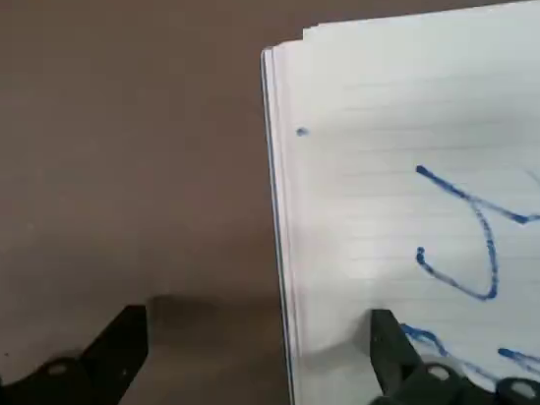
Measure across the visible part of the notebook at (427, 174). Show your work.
Physical size ≈ 12.2 cm
Opposite edges: (427, 13), (429, 354)
Size in the image = √((429 − 427)² + (354 − 13)²) = 341 px
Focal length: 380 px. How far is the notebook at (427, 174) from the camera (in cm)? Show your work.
Depth = focal length × physical size ÷ size in the image = 380 × 12.2 ÷ 341 = 13.6 cm
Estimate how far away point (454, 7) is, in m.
0.138
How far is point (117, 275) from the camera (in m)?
0.152
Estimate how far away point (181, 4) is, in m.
0.145
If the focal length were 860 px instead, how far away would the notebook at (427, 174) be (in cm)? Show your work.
Depth = focal length × physical size ÷ size in the image = 860 × 12.2 ÷ 341 = 30.8 cm
